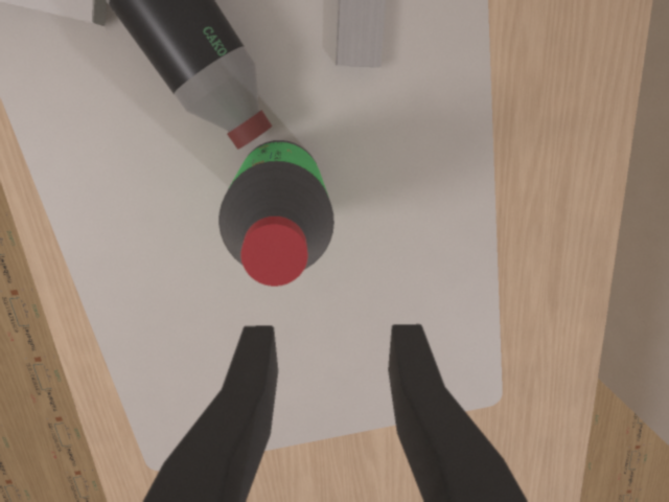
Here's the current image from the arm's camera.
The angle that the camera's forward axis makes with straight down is 21°.
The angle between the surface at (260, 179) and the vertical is 29°.
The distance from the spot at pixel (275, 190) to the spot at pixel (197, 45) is 117 mm.
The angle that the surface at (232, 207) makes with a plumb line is 29°.
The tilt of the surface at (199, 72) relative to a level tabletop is 5°.
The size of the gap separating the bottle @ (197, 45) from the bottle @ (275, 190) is 8 mm.
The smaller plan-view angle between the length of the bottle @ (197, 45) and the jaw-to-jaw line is 58°.
